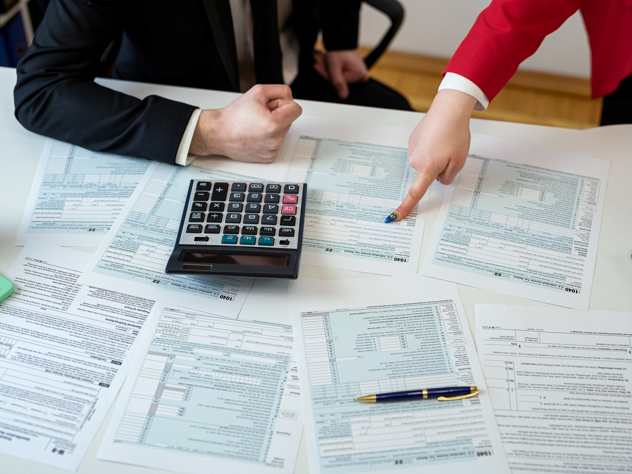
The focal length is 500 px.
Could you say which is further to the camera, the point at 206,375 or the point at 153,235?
the point at 153,235

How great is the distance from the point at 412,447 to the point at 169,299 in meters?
0.38

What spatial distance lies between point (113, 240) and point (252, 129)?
0.29m

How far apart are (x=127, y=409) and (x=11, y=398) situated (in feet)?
0.48

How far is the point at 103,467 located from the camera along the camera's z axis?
0.57 metres

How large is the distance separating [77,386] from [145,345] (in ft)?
0.30

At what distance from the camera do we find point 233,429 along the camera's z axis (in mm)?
599

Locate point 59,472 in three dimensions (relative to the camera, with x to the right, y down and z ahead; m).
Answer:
(-0.29, 0.27, 0.57)

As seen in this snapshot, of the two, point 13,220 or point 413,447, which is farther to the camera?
point 13,220

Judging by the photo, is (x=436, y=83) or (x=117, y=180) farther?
(x=436, y=83)

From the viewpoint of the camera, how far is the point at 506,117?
2218 mm

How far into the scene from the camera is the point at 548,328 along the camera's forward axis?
0.69 meters

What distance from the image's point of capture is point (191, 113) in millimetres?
892

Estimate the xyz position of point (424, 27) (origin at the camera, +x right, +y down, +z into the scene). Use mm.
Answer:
(497, -960, 2268)

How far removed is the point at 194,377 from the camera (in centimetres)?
64

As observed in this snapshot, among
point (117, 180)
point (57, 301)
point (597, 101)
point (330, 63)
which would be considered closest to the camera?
point (57, 301)

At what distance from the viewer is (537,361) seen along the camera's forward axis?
0.66 metres

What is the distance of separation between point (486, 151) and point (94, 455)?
774 millimetres

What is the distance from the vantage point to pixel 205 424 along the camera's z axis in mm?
604

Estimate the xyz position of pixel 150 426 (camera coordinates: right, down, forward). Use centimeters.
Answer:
(-20, 23, 60)

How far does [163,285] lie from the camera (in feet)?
2.40

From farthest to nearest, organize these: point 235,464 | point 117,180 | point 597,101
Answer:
point 597,101 > point 117,180 > point 235,464

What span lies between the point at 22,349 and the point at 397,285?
52 cm
